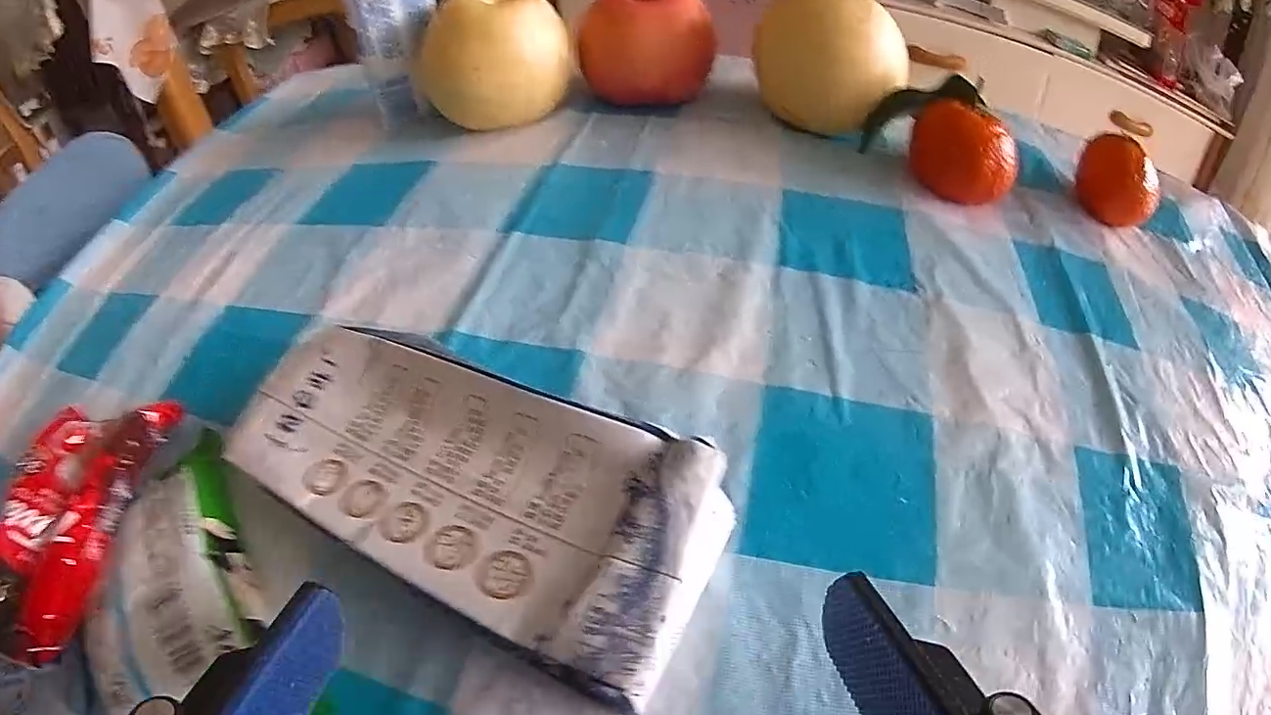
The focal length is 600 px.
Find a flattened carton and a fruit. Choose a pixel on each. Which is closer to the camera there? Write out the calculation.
Flattened carton: pixel (491, 500), depth ≈ 13.4 cm
Fruit: pixel (648, 40), depth ≈ 25.8 cm
Comparison: 13.4 < 25.8
Closer: flattened carton
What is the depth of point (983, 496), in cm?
14.6
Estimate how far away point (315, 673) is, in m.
0.096
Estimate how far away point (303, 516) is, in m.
0.140
